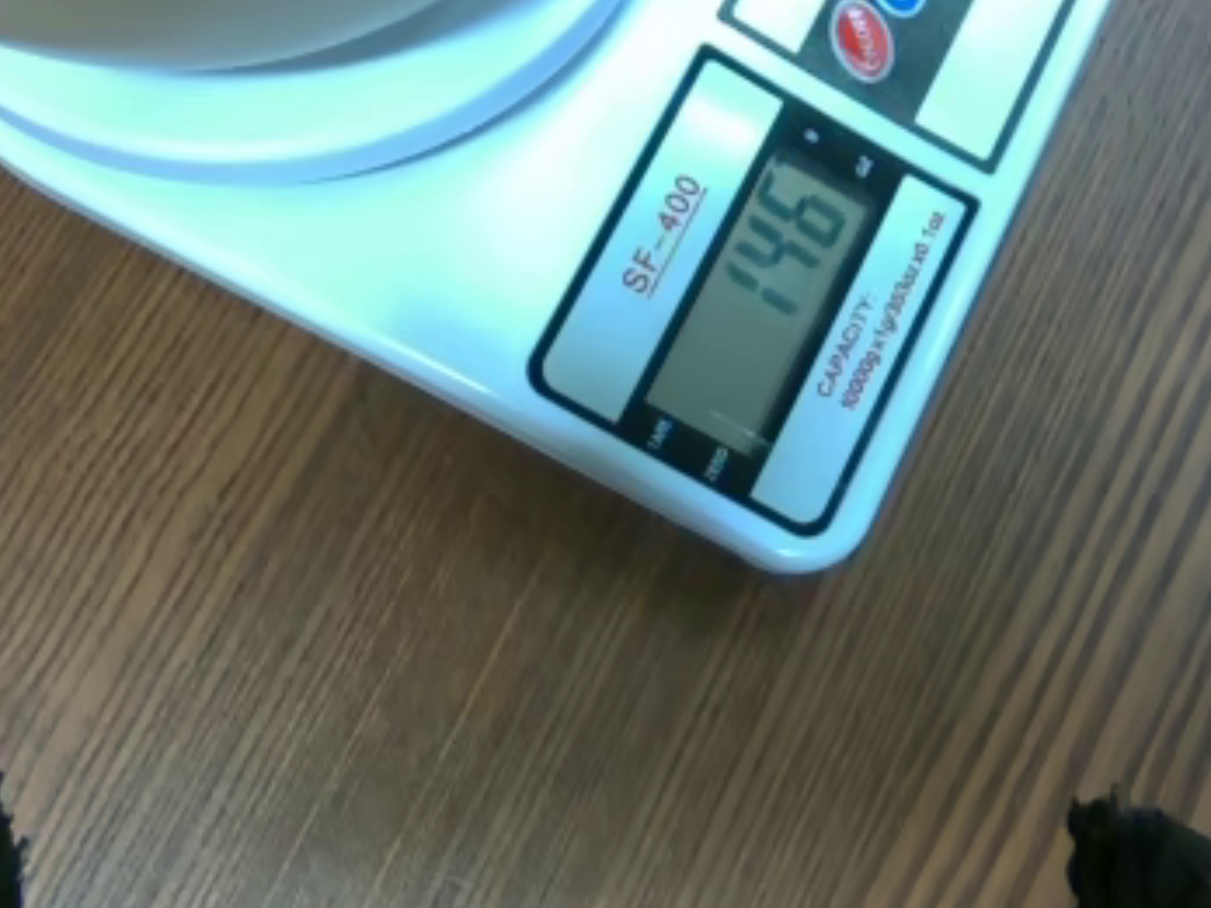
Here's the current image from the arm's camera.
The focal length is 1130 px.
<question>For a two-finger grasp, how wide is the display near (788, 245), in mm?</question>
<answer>19</answer>
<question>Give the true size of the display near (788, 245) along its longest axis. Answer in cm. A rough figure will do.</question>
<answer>5</answer>
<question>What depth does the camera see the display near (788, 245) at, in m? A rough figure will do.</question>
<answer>0.19</answer>
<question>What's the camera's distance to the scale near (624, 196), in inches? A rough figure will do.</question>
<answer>7</answer>
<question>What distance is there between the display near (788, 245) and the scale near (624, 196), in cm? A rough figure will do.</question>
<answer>3</answer>
